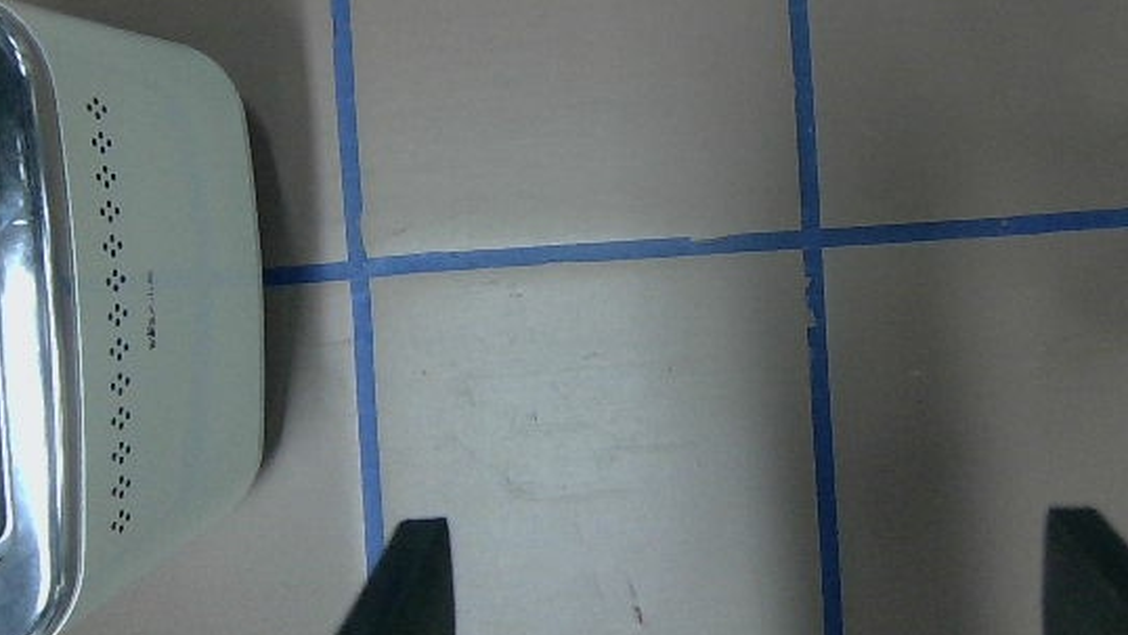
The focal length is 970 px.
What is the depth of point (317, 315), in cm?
52.0
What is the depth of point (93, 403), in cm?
36.2
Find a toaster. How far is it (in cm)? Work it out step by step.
Pixel: (137, 351)
Edge pixels: (126, 32), (126, 579)
Apparent size = 579 - 32 = 547 px
Real size ≈ 22.8 cm
Depth = focal length * real size / apparent size = 970 * 22.8 / 547 = 40.4 cm
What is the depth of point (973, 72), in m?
0.512
